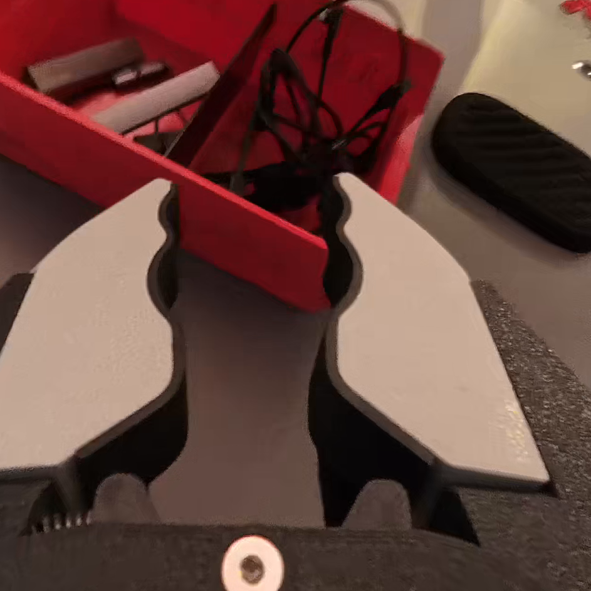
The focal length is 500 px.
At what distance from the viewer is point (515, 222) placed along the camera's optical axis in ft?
1.55

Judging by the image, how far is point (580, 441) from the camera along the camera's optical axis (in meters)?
0.07

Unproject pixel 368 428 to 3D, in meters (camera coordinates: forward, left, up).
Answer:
(0.072, -0.009, -0.017)

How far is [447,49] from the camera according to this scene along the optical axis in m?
0.55

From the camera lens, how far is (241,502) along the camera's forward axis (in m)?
0.31

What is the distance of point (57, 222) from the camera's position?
1.075ft

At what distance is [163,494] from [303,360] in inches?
4.65

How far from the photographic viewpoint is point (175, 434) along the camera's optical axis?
0.08 m

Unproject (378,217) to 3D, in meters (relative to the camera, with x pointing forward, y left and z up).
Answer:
(0.110, -0.018, 0.018)

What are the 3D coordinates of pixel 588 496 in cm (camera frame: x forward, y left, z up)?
(6.8, -3.4, -2.3)

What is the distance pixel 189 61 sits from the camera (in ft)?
1.37

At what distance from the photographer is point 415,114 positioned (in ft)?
1.35

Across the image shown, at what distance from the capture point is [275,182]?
14.49 inches
